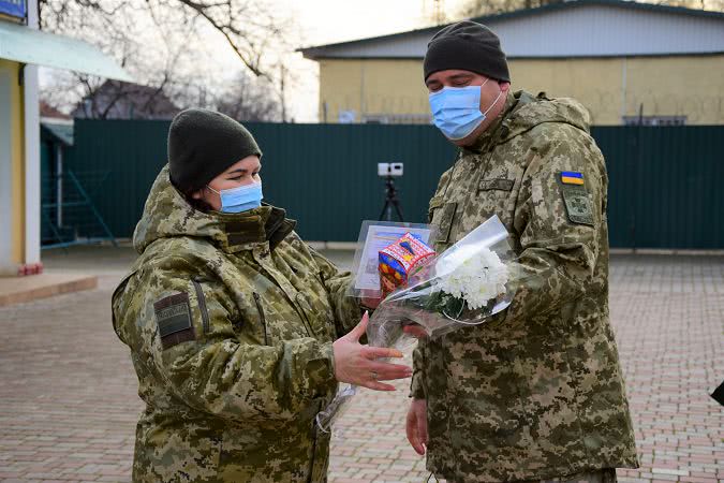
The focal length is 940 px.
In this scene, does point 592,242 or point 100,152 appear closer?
point 592,242

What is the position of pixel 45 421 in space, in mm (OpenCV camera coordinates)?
(-2120, 1203, 6316)

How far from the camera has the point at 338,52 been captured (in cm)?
2355

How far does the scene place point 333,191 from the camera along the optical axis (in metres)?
17.9

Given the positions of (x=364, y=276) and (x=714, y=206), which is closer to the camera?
(x=364, y=276)

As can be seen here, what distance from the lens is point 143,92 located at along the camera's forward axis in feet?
118

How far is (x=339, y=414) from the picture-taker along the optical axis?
9.05 ft

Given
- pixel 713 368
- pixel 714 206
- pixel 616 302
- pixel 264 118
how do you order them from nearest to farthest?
1. pixel 713 368
2. pixel 616 302
3. pixel 714 206
4. pixel 264 118

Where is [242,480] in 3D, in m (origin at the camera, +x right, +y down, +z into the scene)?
(-0.32, 0.65, 2.57)

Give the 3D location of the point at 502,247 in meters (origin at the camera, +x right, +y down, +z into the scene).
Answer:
(0.38, 0.02, 2.58)

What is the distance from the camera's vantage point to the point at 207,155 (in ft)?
8.59

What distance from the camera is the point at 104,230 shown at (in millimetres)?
18562

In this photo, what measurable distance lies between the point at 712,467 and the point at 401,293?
3.53m

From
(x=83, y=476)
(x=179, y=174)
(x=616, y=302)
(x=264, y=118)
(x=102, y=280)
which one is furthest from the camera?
(x=264, y=118)

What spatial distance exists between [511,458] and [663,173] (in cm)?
1508

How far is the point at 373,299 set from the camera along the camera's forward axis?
265 cm

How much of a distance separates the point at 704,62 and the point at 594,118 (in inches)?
109

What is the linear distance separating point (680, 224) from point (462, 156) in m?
14.8

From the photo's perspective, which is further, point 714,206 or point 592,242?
point 714,206

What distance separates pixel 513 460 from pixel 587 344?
417 mm

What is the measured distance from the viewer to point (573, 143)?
2.75 m

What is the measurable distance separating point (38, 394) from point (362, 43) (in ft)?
58.1

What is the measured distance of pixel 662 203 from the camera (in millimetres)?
17000
